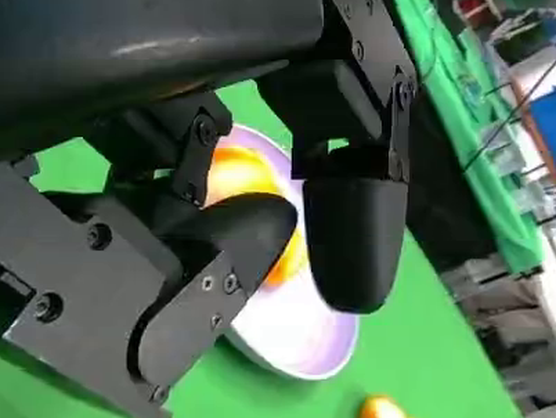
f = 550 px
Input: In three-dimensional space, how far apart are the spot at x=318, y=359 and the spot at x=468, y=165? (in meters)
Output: Looks like 0.778 m.
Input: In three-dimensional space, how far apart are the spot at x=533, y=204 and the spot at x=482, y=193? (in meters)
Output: Looks like 0.156 m.
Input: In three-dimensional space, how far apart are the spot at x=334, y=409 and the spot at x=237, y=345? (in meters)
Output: Looks like 0.112 m.
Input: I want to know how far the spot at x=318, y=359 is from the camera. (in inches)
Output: The spot at x=318, y=359 sits about 15.6 in away.
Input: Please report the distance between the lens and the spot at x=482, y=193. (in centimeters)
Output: Estimated at 109.0 cm.
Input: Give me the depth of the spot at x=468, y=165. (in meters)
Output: 1.061 m, roughly.
